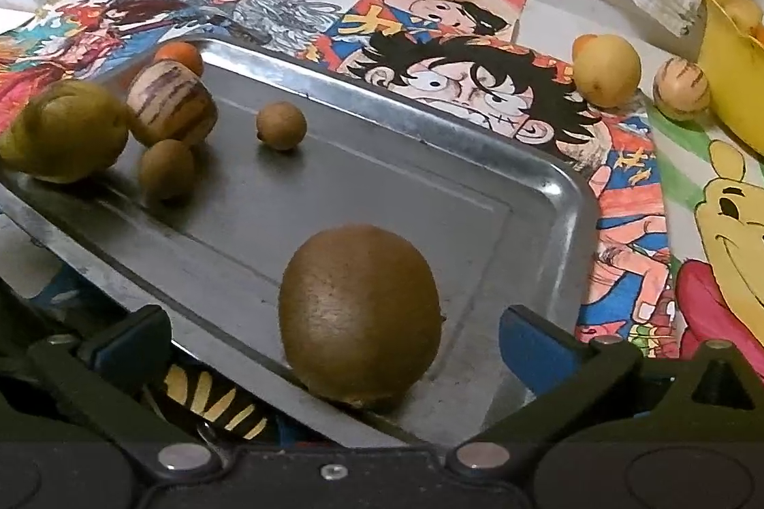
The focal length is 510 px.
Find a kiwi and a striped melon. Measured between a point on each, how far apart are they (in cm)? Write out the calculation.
Kiwi: pixel (281, 125), depth ~ 27.3 cm
Striped melon: pixel (171, 103), depth ~ 24.5 cm
Gap in the image plane ~ 5.4 cm
Depth gap = 27.3 - 24.5 = 2.8 cm
Distance = sqrt(gap in the image plane**2 + depth gap**2) = sqrt(5.4**2 + 2.8**2) = 6.1 cm
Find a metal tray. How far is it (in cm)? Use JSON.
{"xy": [500, 220], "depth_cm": 25.8}
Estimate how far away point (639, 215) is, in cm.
25.0
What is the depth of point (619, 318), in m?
0.194
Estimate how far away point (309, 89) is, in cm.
32.8
